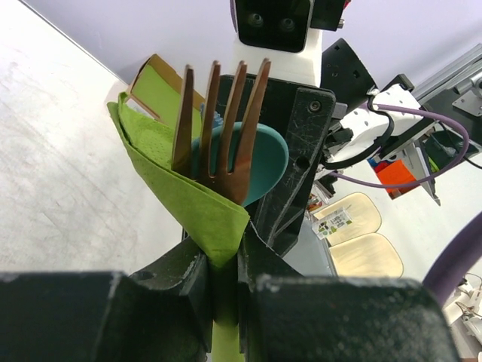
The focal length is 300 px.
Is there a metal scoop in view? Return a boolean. false
